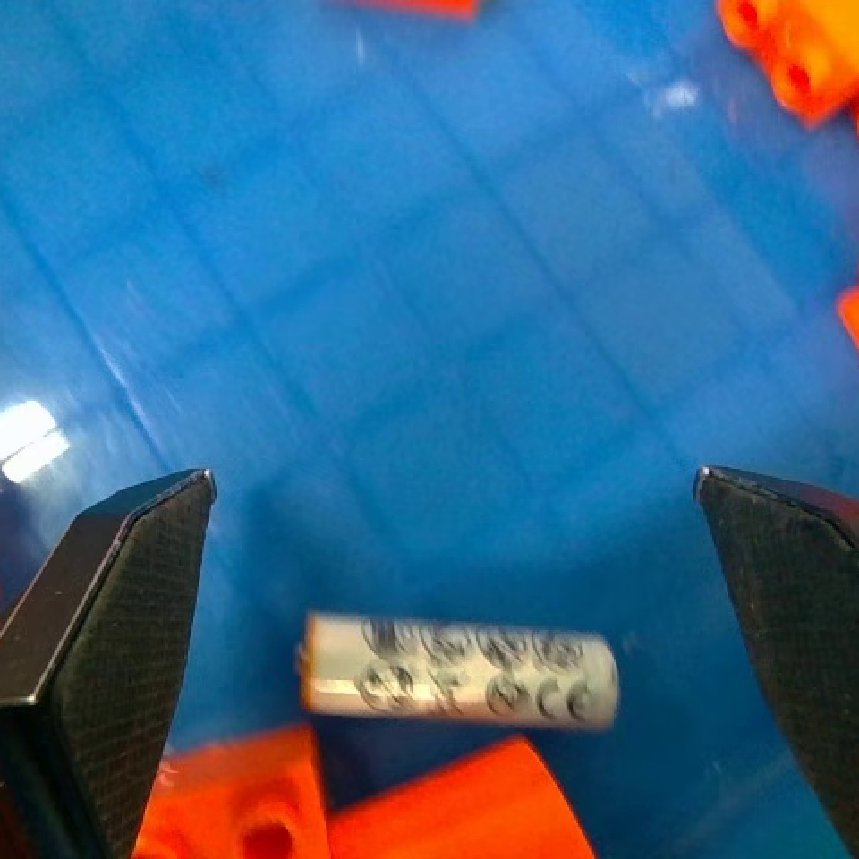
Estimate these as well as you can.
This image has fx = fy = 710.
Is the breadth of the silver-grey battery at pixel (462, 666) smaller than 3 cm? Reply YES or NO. YES
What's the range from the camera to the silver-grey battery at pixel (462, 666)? 10.7 cm
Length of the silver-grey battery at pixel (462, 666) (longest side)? 4.9 cm
